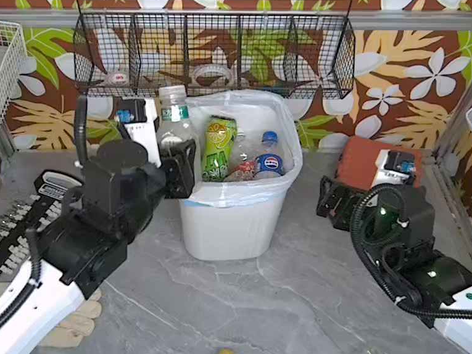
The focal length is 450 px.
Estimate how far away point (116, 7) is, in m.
0.93
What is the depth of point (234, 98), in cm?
89.8
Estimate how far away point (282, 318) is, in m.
0.94
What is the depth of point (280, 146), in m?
0.91
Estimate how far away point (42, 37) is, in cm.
99.8
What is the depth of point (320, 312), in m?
0.94
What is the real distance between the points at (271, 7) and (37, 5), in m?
0.48
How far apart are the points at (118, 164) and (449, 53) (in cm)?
90.2
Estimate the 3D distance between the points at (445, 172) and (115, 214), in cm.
107.4
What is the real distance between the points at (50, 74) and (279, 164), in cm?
59.8
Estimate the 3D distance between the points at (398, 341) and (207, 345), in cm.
38.3
